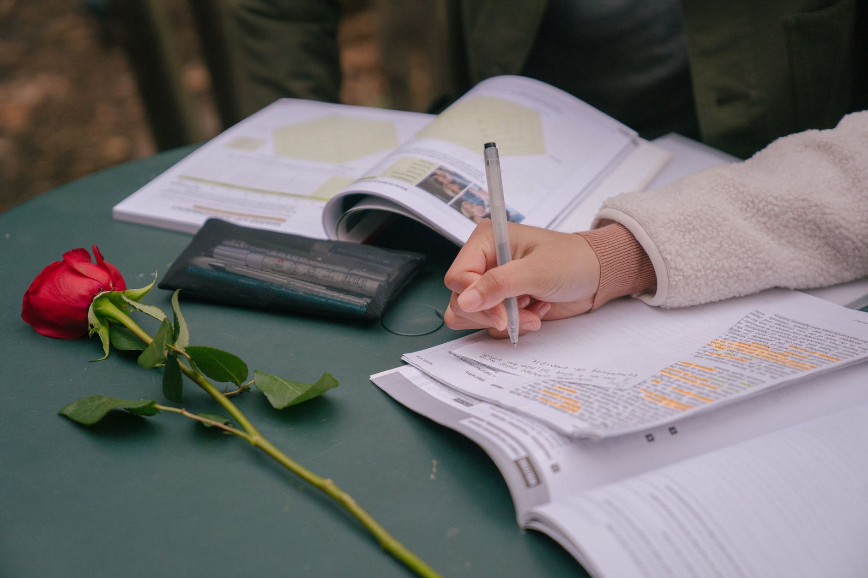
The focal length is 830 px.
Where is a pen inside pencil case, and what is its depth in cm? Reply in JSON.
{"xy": [280, 281], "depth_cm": 55.5}
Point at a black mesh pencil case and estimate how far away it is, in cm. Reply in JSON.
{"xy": [288, 271], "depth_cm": 56.1}
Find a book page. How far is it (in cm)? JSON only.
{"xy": [272, 168], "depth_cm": 72.7}
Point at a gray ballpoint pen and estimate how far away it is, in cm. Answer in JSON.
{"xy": [500, 231], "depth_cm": 51.2}
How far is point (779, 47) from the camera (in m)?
0.71
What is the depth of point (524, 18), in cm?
80.7
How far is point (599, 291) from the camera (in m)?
0.54
